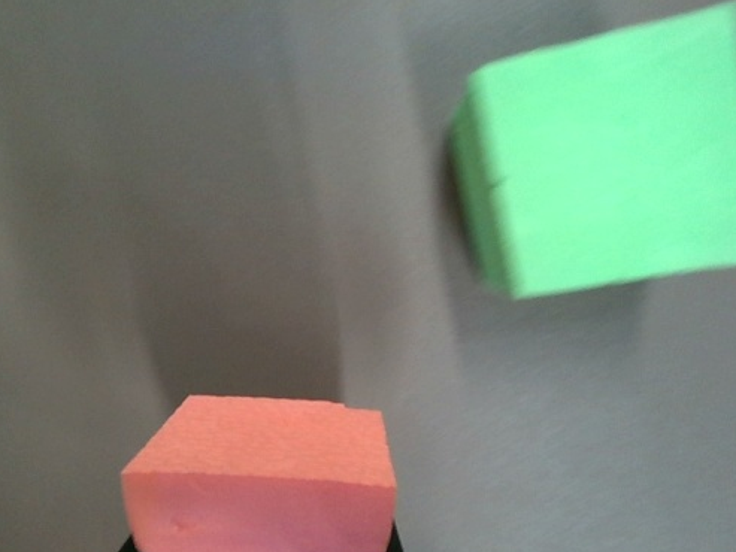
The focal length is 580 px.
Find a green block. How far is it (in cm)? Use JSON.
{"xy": [611, 167], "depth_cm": 14.0}
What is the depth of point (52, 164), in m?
0.223
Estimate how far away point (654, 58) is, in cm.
13.6
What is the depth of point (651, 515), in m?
0.211
